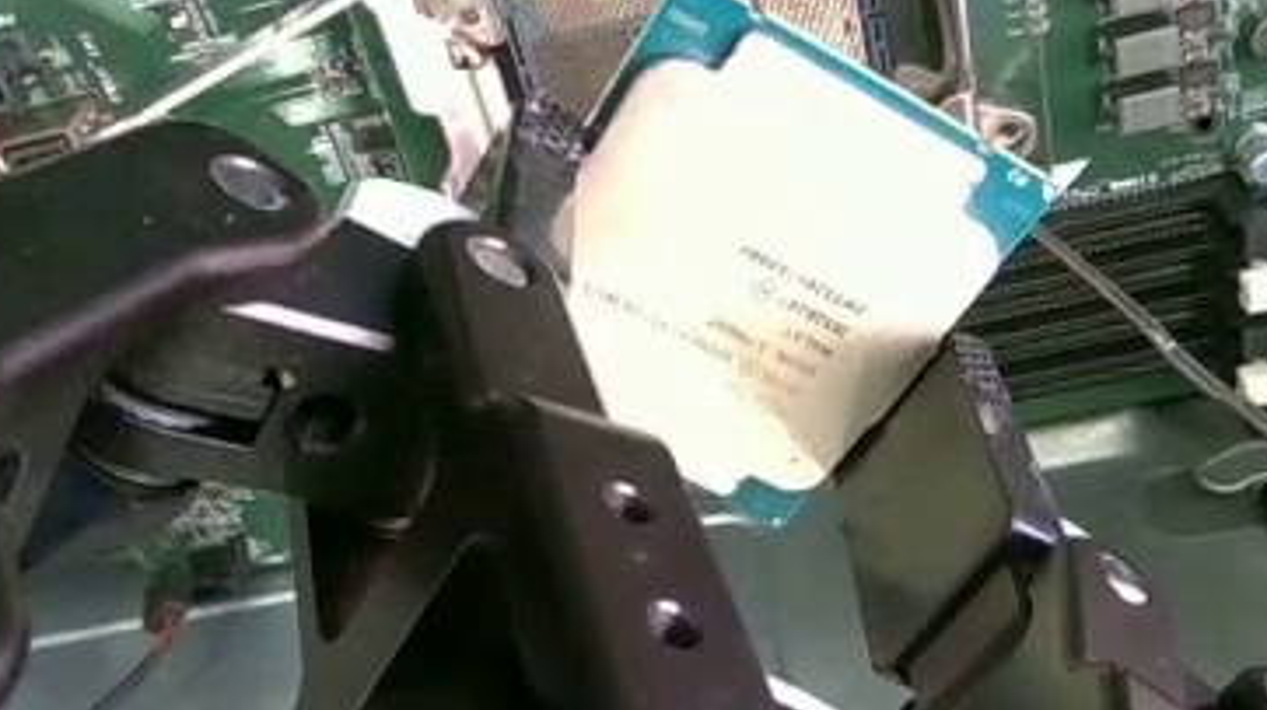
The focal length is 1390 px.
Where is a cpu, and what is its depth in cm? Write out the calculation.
Location: (803, 267)
Opposite edges: (586, 158), (925, 361)
Span in the image = √((925 - 586)² + (361 - 158)²) = 395 px
True span ≈ 4.3 cm
Depth = focal length · true span / span in the image = 1390 · 4.3 / 395 = 15.1 cm
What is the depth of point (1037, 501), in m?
0.133
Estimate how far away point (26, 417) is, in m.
0.083
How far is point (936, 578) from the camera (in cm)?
13.4
